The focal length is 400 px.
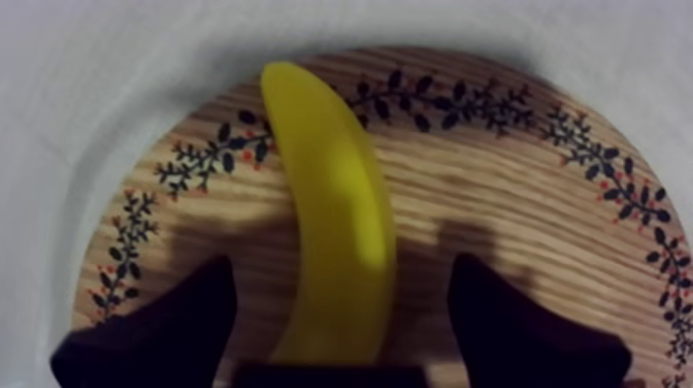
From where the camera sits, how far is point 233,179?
0.148 m

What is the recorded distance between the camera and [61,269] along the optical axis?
0.512ft

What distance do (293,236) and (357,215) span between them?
0.040 meters

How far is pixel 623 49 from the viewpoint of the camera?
0.153 metres

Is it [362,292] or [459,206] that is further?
[459,206]

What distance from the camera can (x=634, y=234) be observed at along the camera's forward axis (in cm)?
14.1

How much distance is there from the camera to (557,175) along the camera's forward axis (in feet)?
0.471

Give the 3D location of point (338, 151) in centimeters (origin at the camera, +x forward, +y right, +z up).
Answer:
(12.1, -0.6, 1.3)

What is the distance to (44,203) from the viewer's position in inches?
6.16

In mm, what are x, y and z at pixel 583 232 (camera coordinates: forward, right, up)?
(144, 91, -15)

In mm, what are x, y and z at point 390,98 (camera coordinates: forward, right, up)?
(145, 12, 36)

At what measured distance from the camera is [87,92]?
6.18 inches

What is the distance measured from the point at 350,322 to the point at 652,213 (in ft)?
0.444

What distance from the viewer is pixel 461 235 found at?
15.0 cm

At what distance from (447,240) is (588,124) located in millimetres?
75

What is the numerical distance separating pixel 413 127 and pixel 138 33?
0.439 feet

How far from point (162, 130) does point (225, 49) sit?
0.144 feet

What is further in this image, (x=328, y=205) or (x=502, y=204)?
(x=502, y=204)

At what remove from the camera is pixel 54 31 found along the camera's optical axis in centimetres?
15.8

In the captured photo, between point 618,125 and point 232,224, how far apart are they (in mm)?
172
